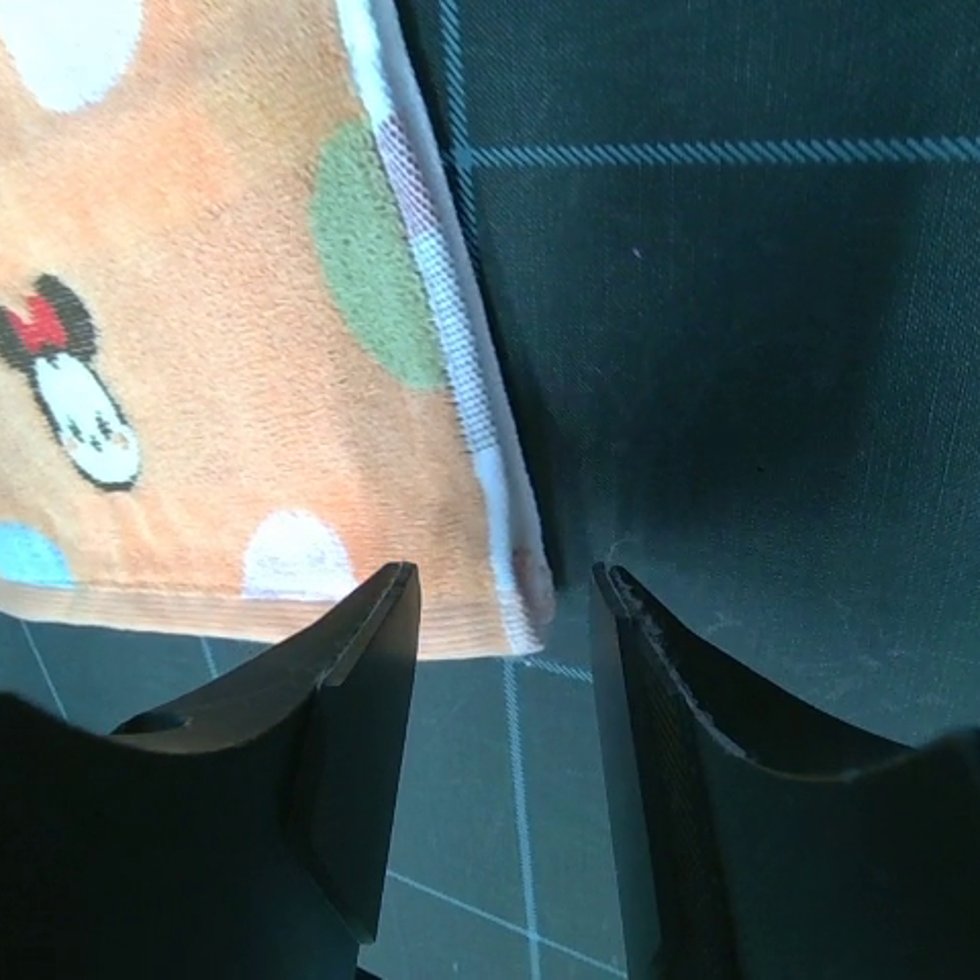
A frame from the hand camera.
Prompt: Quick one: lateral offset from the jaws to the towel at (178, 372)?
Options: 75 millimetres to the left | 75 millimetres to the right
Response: 75 millimetres to the left

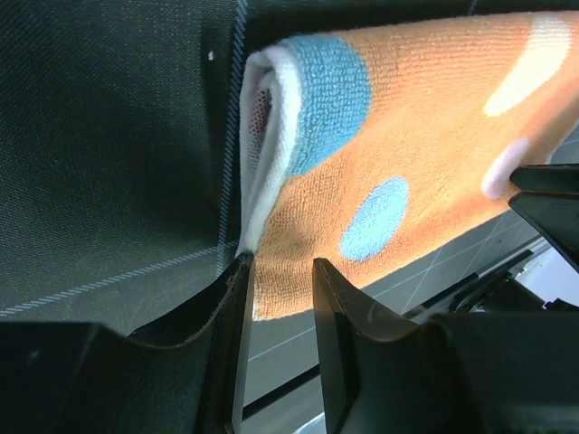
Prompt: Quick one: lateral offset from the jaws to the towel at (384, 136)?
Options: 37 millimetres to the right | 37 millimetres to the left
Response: 37 millimetres to the right

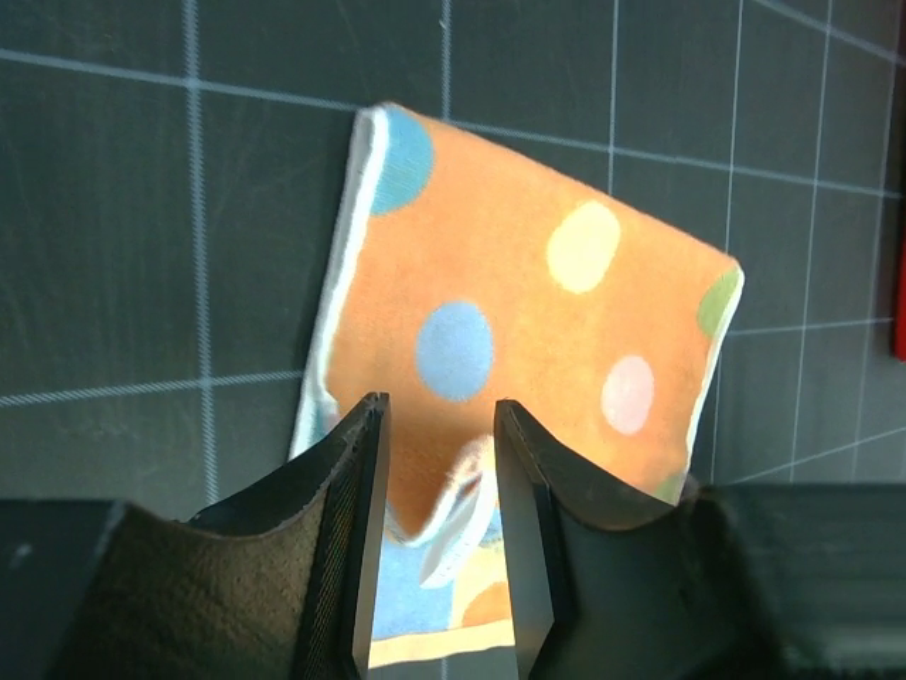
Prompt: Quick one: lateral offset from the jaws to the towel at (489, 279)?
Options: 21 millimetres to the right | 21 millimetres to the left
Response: 21 millimetres to the right

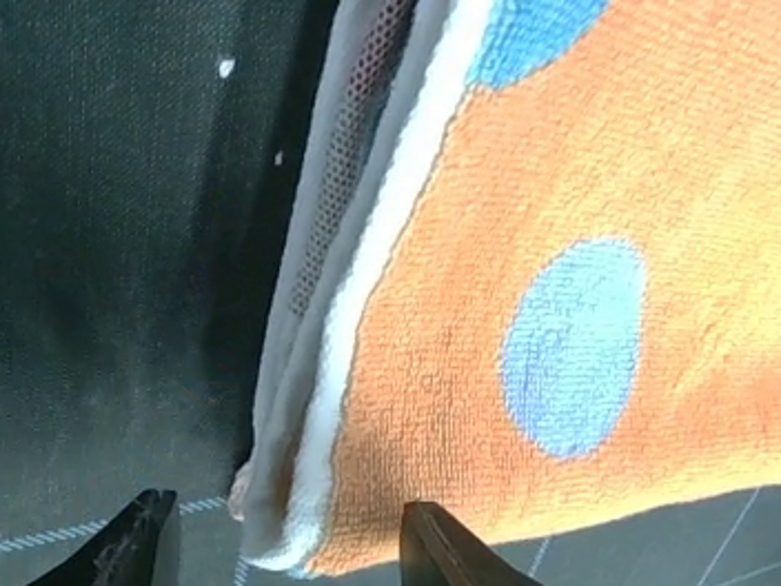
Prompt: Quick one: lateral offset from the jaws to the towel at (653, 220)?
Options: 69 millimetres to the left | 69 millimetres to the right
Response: 69 millimetres to the right

